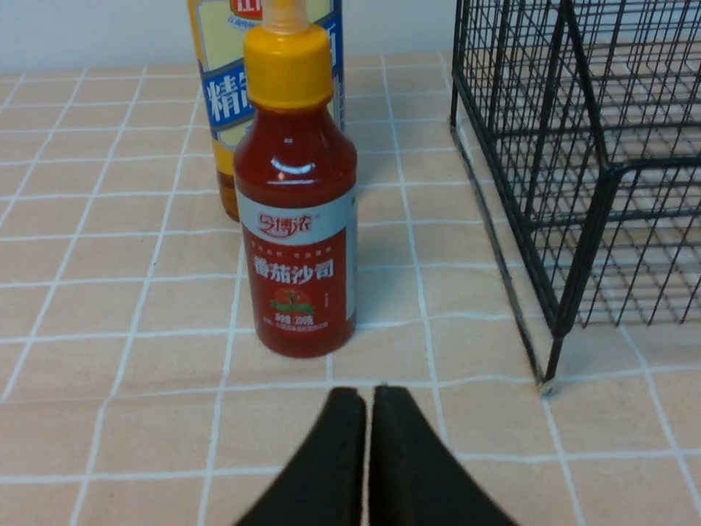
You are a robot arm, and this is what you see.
(1) Work out how far the surface at <451, 410> is from the camera's viewpoint. Answer in meters. Answer in JSON.
Solution: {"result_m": 0.287}
(2) How much is the distance from the tall bottle at <215, 110> to the red-sauce bottle at <294, 242> (meters)? Answer in JSON.
Solution: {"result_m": 0.118}
(3) What is the distance between the camera and the red-sauce bottle at <294, 242> (meters)? Answer in JSON.
Solution: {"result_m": 0.263}
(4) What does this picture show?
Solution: A dark gripper points toward a red sauce bottle with a yellow cap on a tiled surface, with another bottle behind it and a black wire basket to the right.
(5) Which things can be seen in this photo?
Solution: A red sauce bottle, a yellow-and-blue labelled bottle, a black wire basket, a tiled surface and a dark gripper.
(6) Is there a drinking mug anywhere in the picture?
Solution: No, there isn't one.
